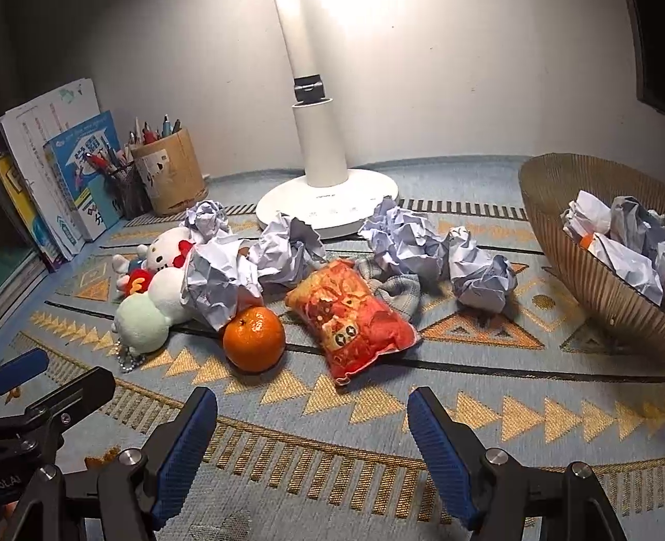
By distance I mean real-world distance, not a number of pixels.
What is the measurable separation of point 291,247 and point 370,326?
0.325 ft

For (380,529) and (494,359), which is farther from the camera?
(494,359)

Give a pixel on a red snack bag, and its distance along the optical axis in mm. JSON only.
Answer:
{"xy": [350, 322], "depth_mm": 173}

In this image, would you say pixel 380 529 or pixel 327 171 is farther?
pixel 327 171

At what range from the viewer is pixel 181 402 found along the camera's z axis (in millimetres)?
171

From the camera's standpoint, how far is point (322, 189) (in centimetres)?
35.6

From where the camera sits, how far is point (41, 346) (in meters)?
0.239

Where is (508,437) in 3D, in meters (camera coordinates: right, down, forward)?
(0.090, 0.080, 0.126)

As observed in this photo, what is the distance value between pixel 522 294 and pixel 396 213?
0.114 metres

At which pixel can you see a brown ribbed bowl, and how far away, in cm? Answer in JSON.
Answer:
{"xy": [580, 263], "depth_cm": 13.0}

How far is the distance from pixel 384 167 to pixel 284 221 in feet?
0.732

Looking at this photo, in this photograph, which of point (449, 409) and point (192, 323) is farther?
point (192, 323)

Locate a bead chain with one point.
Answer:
(127, 362)

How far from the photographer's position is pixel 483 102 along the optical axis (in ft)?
1.033

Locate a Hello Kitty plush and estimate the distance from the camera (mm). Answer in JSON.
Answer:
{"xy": [167, 255], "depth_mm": 262}

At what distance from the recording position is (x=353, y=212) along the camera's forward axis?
0.297 meters

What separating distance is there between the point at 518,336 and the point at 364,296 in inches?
4.07

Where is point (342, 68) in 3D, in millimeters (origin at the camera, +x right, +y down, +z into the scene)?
(17, -252, 339)

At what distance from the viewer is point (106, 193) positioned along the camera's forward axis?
464 millimetres

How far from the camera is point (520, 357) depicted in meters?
0.163

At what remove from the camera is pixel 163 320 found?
0.211 meters
